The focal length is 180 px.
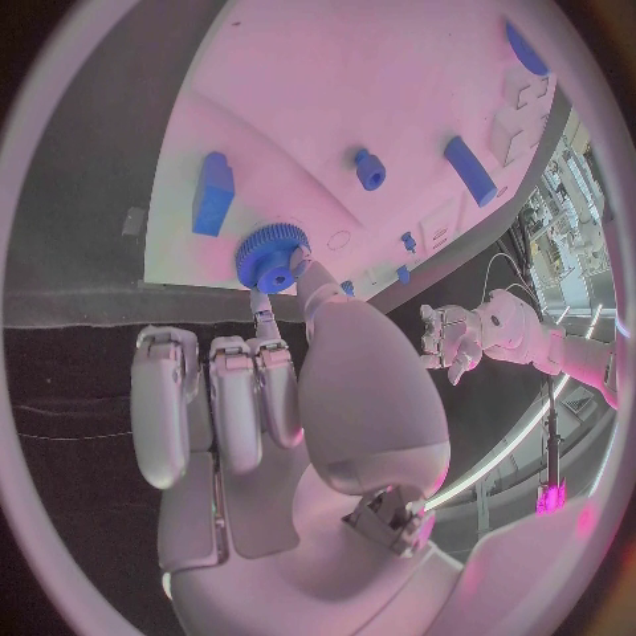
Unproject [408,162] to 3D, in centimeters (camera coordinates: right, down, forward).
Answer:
(6.0, -7.7, 8.5)

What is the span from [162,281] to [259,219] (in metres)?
0.087

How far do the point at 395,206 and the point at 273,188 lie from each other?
0.311ft

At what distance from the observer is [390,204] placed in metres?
0.119

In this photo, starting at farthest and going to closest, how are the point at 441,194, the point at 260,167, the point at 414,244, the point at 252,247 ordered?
the point at 414,244, the point at 441,194, the point at 252,247, the point at 260,167

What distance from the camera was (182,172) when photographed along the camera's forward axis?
6.1cm

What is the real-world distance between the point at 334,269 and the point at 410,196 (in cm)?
10.8

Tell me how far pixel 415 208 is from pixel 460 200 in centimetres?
8.0

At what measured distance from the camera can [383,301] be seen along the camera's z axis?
0.491 meters

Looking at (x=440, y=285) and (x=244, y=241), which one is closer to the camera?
(x=244, y=241)

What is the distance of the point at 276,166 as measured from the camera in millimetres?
79

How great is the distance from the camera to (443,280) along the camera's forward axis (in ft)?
2.069

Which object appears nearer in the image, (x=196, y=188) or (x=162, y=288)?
(x=196, y=188)

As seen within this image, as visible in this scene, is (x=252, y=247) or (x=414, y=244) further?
(x=414, y=244)

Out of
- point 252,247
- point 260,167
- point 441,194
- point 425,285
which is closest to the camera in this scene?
point 260,167

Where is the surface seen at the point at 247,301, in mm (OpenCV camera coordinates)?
(-76, -15, 200)

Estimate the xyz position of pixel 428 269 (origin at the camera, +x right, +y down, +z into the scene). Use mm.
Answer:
(297, -97, 391)

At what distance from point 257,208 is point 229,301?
0.112 metres

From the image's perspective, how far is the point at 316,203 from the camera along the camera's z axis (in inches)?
4.39

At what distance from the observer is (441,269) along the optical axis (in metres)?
0.462

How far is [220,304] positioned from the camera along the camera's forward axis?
0.181 metres

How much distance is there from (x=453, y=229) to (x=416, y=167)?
198 mm

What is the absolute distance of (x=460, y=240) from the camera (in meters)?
0.284
